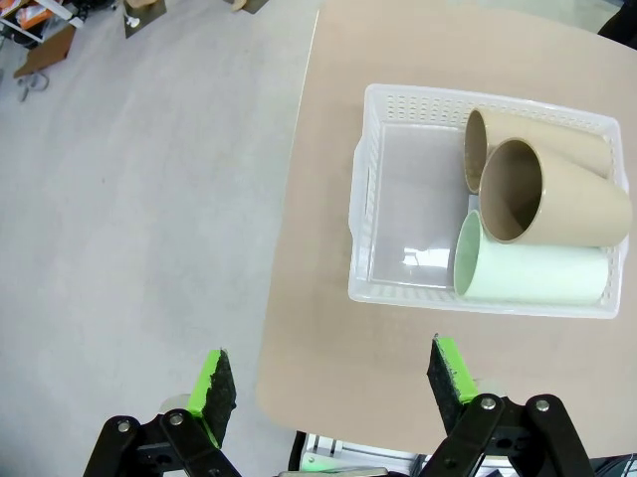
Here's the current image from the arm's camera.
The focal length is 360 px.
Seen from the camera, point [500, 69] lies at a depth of 372 mm.
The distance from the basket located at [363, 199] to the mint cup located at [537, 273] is 184 mm.
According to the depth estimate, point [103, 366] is 1494 mm from the camera.
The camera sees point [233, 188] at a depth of 1376 mm.
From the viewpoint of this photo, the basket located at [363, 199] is 348 mm away.
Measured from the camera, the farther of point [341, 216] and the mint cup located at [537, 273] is point [341, 216].
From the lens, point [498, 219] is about 301 mm away.
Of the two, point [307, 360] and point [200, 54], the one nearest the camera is point [307, 360].
